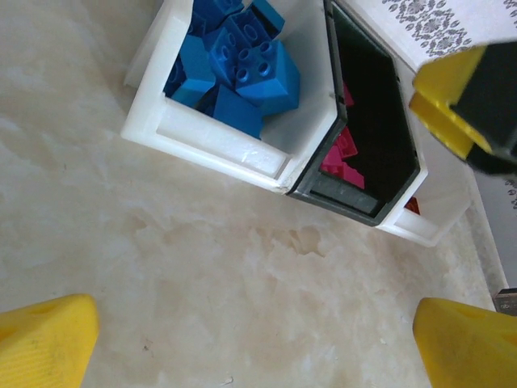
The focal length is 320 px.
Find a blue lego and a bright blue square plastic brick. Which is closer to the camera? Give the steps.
Blue lego: at (268, 74), depth ~ 20.9 cm
Bright blue square plastic brick: at (266, 14), depth ~ 25.3 cm
Comparison: 20.9 < 25.3
Closer to the camera: blue lego
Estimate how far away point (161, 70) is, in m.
0.160
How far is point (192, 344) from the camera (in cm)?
18.3
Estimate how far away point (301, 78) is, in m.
0.249
